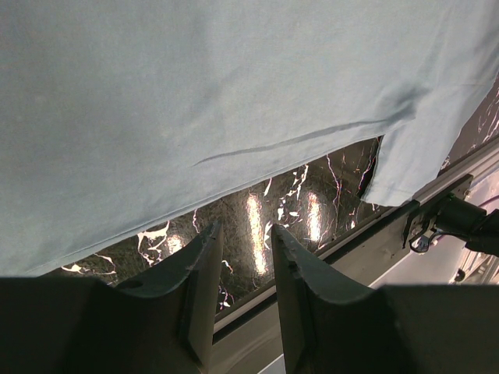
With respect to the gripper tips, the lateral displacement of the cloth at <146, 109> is 6.1 centimeters left.
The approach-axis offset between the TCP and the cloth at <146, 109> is 7.2 centimeters.
